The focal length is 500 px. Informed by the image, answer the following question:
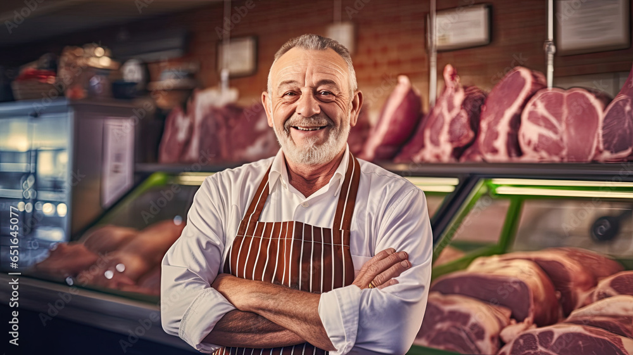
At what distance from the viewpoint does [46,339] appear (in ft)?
7.92

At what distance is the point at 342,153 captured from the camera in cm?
159

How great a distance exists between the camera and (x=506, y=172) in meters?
1.93

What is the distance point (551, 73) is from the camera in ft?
6.75

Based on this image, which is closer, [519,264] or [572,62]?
[519,264]

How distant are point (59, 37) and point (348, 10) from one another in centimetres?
250

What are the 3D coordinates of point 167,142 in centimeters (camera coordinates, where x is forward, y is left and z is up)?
(328, 98, 23)

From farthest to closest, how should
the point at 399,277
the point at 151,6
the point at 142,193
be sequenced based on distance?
the point at 151,6
the point at 142,193
the point at 399,277

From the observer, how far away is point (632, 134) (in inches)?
68.0

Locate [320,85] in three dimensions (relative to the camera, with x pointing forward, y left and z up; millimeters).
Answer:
(1447, -12, 265)

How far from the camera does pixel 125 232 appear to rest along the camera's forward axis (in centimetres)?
282

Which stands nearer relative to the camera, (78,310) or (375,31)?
(78,310)

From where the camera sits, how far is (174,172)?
288 centimetres

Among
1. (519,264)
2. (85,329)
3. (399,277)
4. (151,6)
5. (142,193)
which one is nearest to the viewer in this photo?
(399,277)

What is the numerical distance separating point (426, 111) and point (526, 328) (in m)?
1.42

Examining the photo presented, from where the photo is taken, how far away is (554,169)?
5.98 feet

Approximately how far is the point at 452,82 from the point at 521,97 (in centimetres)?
32

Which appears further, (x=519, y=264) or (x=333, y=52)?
(x=519, y=264)

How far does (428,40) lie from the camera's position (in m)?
2.76

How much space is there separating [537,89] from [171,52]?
109 inches

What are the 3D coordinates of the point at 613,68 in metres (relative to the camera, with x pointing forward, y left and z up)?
(2.21, -1.31, 0.48)

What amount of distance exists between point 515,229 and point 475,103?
1.86 ft

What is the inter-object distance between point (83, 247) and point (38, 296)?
1.25ft
